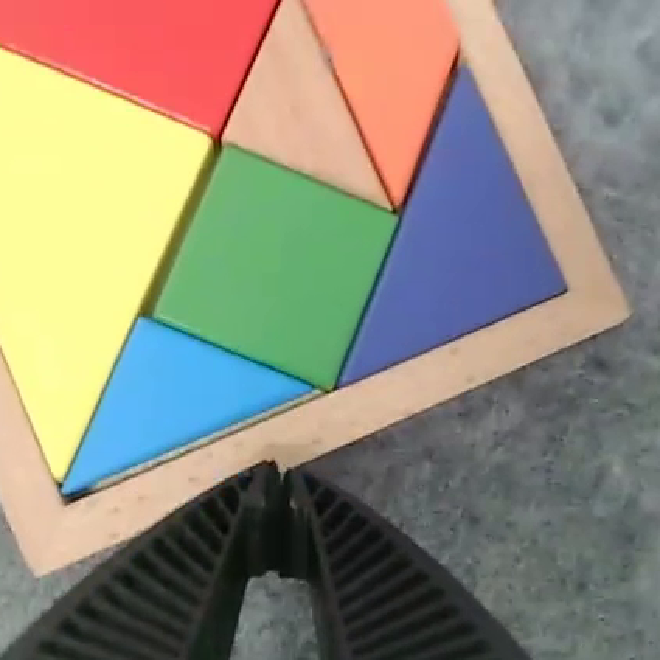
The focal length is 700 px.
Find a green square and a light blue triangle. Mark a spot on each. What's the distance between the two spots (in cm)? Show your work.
Green square: pixel (283, 252), depth ≈ 13.5 cm
Light blue triangle: pixel (179, 389), depth ≈ 13.1 cm
Offset across the image ≈ 3.2 cm
Depth offset = 13.5 - 13.1 = 0.4 cm
Total distance = √(offset across the image² + depth offset²) = √(3.2² + 0.4²) = 3.2 cm
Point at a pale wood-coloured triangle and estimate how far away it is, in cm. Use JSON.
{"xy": [292, 120], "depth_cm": 13.6}
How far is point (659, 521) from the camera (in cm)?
13.9
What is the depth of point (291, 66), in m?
0.137
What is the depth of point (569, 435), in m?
0.138
